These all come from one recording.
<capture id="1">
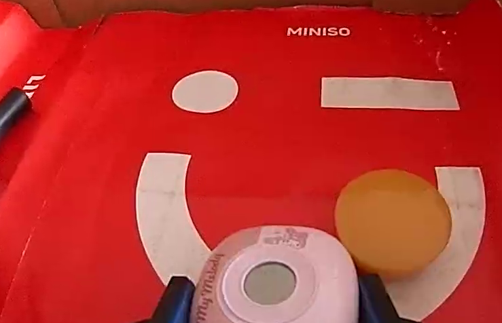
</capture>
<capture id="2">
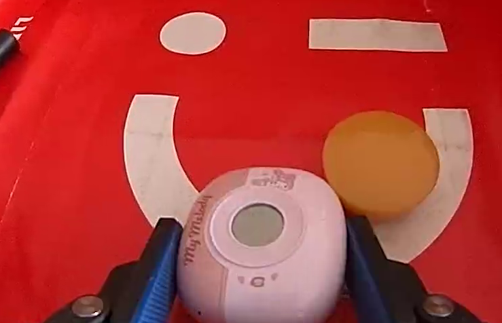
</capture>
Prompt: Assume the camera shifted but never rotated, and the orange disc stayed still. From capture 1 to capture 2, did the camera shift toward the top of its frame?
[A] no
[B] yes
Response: [A]

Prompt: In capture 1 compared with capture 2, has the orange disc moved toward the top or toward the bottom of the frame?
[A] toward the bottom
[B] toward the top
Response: [A]

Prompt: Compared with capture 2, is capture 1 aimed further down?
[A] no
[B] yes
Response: [A]

